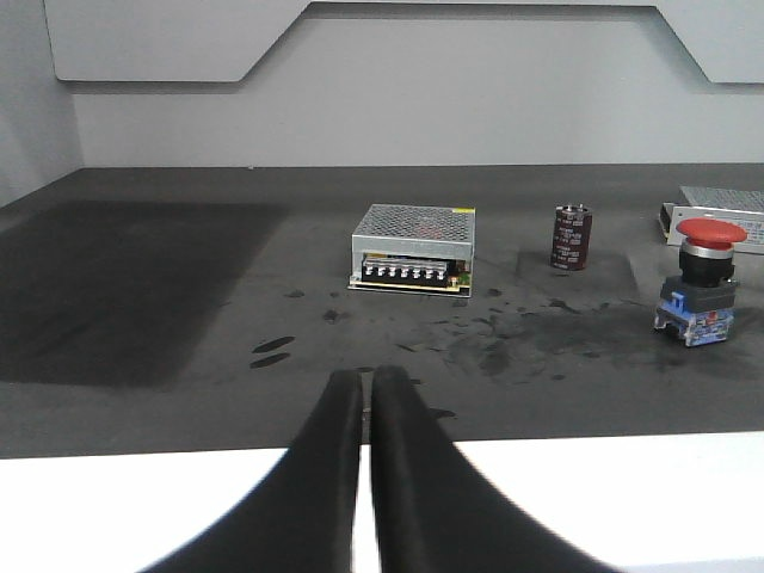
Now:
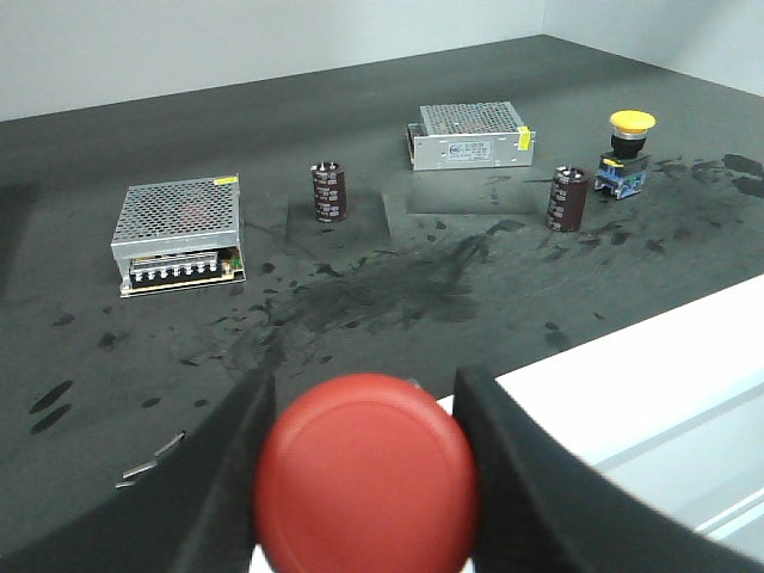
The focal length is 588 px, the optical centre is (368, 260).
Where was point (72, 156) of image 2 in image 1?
[321, 193]
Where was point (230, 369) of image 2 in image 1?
[448, 362]
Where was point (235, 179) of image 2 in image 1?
[472, 211]
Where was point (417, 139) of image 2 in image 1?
[676, 209]
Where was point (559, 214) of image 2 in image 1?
out of view
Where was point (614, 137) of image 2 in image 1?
out of view
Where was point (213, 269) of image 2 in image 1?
[440, 277]
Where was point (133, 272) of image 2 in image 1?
[365, 265]
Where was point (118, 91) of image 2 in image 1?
[369, 156]
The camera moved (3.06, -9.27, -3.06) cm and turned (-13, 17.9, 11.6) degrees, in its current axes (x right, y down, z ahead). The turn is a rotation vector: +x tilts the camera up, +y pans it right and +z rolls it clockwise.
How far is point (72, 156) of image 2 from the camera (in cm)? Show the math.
In image 1: (321, 193)
Lens distortion: small
With the camera's turn undone = (321, 193) rotated by (13, -17.9, -11.6) degrees = (87, 73)
Shift in y = 73 − 156 = -83 px
Pixels from centre = 73 − 260 = -187 px
Depth = (focal length × move down − pixels from centre × move ahead) / shift = (588 × (-9.27) − (-187) × (-3.06)) / (-83) = (-5450.76 − 572.22) / (-83) = -6022.98 / (-83) = 72.6 cm
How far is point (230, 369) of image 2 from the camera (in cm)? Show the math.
In image 1: (448, 362)
Lens distortion: small
With the camera's turn undone = (448, 362) rotated by (13, -17.9, -11.6) degrees = (269, 228)
Shift in y = 228 − 369 = -141 px
Pixels from centre = 228 − 260 = -32 px
Depth = (focal length × move down − pixels from centre × move ahead) / shift = (588 × (-9.27) − (-32) × (-3.06)) / (-141) = (-5450.76 − 97.92) / (-141) = -5548.68 / (-141) = 39.4 cm
